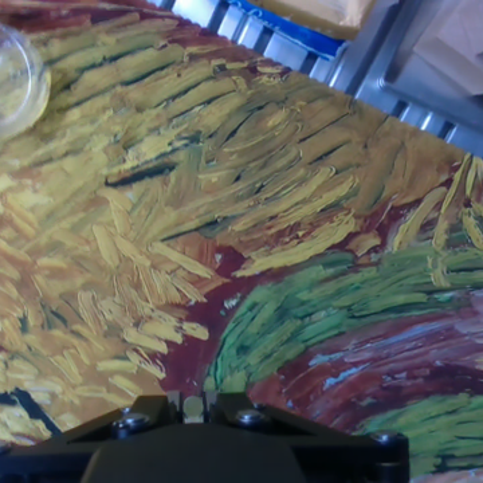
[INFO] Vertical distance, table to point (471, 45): 3.5in
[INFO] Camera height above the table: 19.3in
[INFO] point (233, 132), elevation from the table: 0.0in
